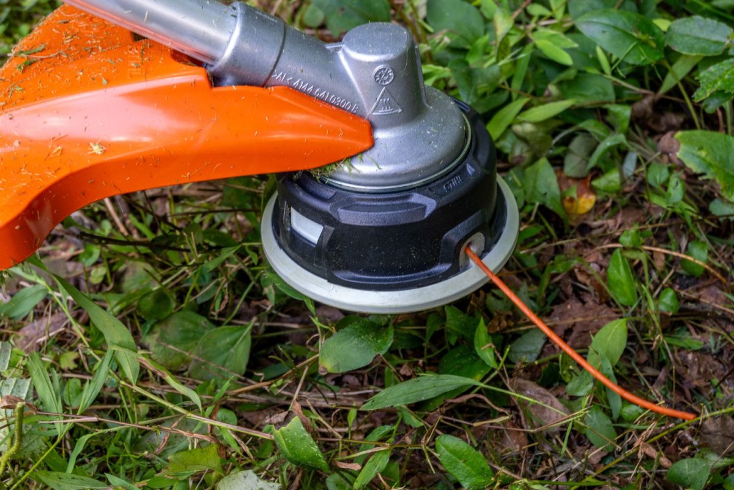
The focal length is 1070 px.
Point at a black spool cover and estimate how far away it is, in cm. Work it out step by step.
Pixel: (392, 223)
Edges: (279, 245), (504, 201)
Size in pixels = sqrt((504 - 279)^2 + (245 - 201)^2) = 229 px
Real size ≈ 11.5 cm
Depth = focal length * real size / size in pixels = 1070 * 11.5 / 229 = 53.7 cm
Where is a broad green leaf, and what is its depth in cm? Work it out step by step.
Pixel: (418, 391)
Edges: (362, 405), (481, 383)
Size in pixels = sqrt((481 - 362)^2 + (405 - 383)^2) = 121 px
Real size ≈ 6.1 cm
Depth = focal length * real size / size in pixels = 1070 * 6.1 / 121 = 53.9 cm
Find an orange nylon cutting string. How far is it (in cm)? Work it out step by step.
Pixel: (574, 353)
Edges: (466, 253), (693, 419)
Size in pixels = sqrt((693 - 466)^2 + (419 - 253)^2) = 281 px
Real size ≈ 13.9 cm
Depth = focal length * real size / size in pixels = 1070 * 13.9 / 281 = 52.9 cm
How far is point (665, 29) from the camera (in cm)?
69.4
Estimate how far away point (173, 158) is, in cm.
50.9
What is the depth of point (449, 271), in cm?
54.4
